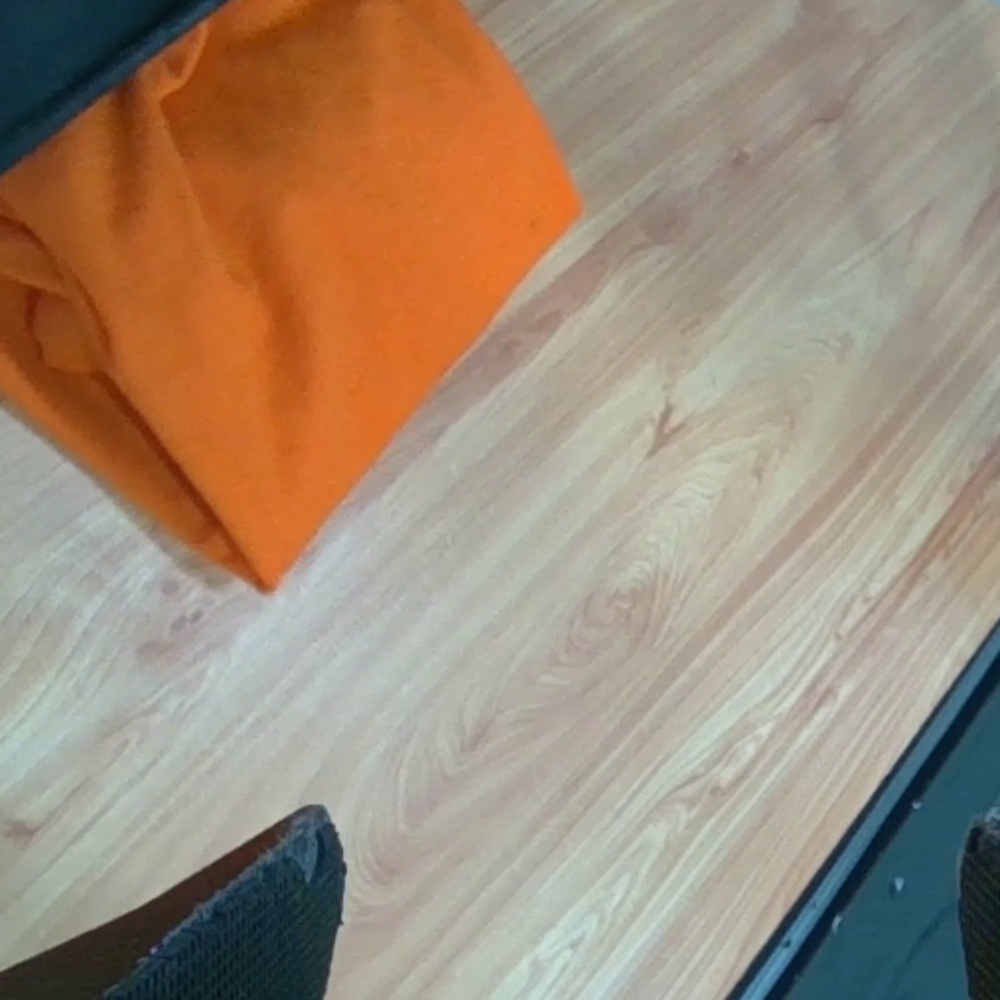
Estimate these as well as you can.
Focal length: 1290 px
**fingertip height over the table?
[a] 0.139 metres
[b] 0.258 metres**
b

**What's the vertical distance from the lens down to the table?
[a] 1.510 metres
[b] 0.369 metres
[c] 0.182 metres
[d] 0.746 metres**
b

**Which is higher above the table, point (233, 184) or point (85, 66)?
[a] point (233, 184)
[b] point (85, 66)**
b

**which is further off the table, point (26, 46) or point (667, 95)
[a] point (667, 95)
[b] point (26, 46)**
b

